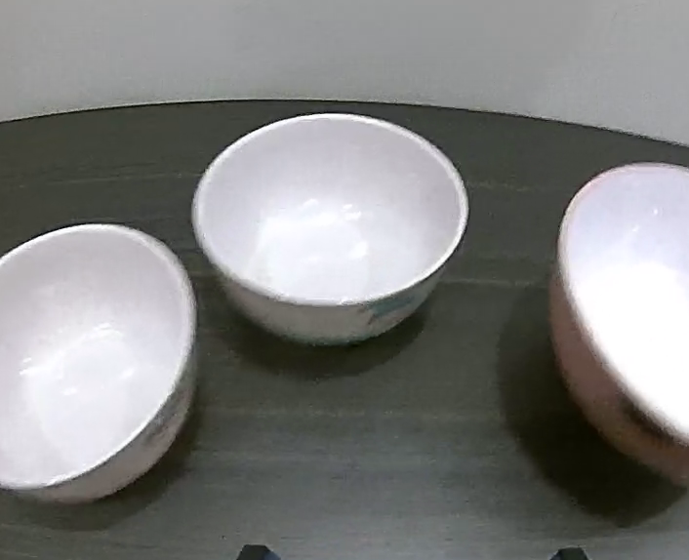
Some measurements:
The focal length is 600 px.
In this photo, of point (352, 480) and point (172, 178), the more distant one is point (172, 178).
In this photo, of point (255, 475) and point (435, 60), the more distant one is point (435, 60).
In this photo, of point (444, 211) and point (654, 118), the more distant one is point (654, 118).
